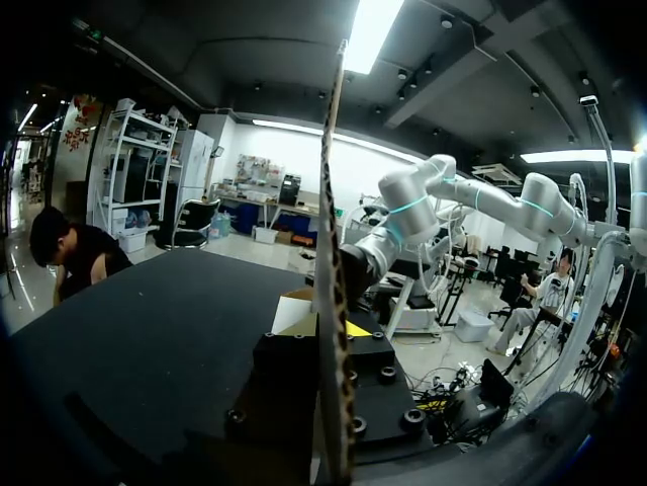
How far back from the lens is the surface at (x=481, y=94)?
1: 15.37m
2: 4.04m
3: 7.88m
4: 2.07m
4
How much further from the lens than the surface at (x=434, y=79) is the surface at (x=364, y=161)?
1: 2.72m
2: 0.59m
3: 1.27m
4: 5.84m
1
Estimate how far the surface at (x=423, y=297) lies from the surface at (x=481, y=94) in the physical scene.
1: 3.18m
2: 1.77m
3: 10.26m
4: 5.71m
1
Give me the range from the camera to the surface at (x=453, y=370).
1: 0.19m
2: 1.25m
3: 0.35m
4: 0.66m
2
